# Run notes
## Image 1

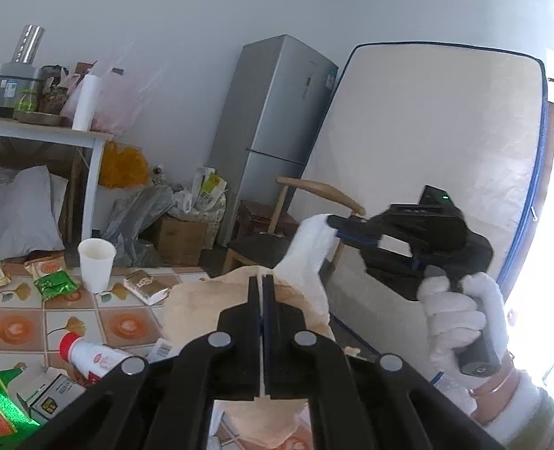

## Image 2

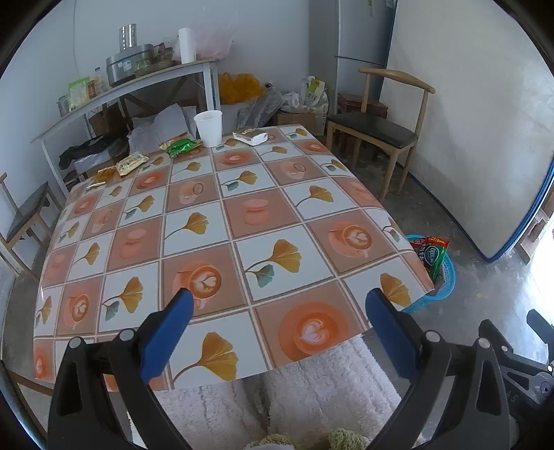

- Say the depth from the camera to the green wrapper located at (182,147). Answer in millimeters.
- 440 mm
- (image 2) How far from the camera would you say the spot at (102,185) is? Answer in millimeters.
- 407 mm
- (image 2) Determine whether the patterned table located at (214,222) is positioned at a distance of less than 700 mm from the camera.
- yes
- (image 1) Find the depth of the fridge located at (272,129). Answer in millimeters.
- 1754 mm
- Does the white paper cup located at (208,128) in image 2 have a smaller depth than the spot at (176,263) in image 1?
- yes
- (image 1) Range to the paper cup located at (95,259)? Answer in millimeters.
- 413 mm
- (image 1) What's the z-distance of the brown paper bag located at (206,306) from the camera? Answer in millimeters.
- 136 mm
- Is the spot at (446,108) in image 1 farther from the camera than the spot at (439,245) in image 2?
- yes
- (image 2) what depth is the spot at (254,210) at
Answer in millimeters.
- 312 mm
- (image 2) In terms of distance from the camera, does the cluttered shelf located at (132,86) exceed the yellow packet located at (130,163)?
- yes
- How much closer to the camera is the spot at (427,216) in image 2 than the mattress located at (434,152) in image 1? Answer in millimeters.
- 221 mm
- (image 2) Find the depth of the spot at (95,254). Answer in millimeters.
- 250 mm
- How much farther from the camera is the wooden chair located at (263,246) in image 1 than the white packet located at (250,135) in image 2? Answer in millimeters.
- 650 mm
